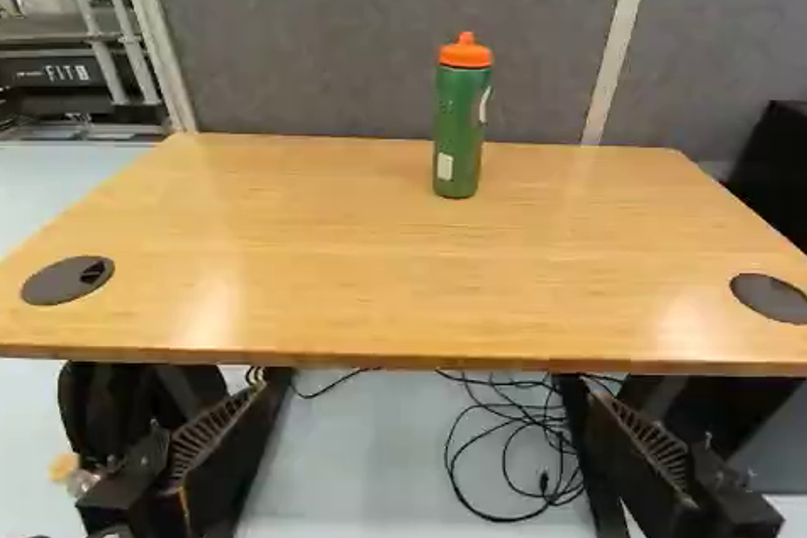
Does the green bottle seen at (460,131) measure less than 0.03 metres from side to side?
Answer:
no
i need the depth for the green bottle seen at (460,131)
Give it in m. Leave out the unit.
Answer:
0.565
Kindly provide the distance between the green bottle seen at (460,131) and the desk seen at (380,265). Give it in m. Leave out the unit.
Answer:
0.229
